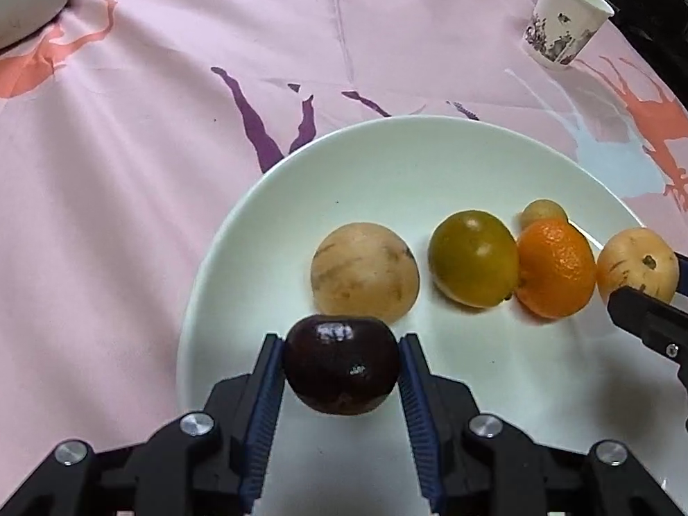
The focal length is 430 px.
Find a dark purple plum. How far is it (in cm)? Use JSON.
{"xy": [341, 365], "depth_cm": 10.8}
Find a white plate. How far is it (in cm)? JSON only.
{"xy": [478, 157], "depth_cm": 21.8}
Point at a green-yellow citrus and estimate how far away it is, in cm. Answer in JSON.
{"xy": [473, 259], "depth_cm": 16.4}
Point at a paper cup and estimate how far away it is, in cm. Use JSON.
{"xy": [569, 22], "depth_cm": 30.4}
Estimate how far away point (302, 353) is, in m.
0.111
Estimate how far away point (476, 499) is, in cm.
6.4
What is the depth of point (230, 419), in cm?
8.4
